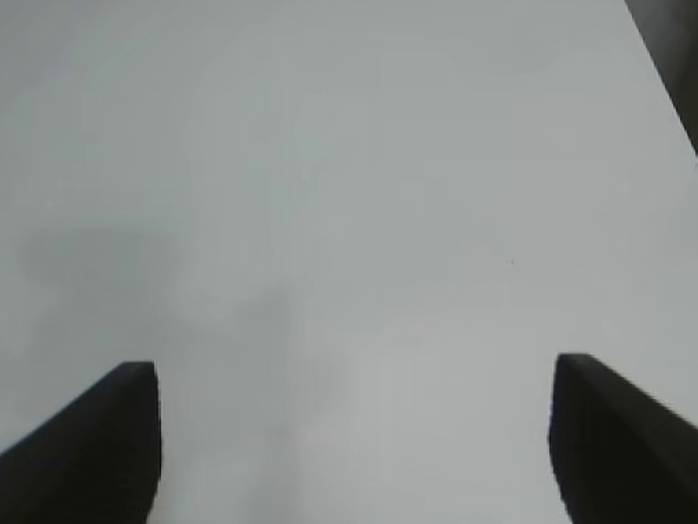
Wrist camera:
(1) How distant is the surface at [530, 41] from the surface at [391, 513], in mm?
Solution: ~342 millimeters.
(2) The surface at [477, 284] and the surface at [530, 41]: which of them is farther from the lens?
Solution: The surface at [530, 41].
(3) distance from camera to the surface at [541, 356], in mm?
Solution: ~370 millimeters.
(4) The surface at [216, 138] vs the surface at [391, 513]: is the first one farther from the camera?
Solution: Yes.
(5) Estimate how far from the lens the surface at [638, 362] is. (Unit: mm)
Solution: ~367 millimeters.
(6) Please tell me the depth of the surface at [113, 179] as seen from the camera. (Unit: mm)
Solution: ~445 millimeters.
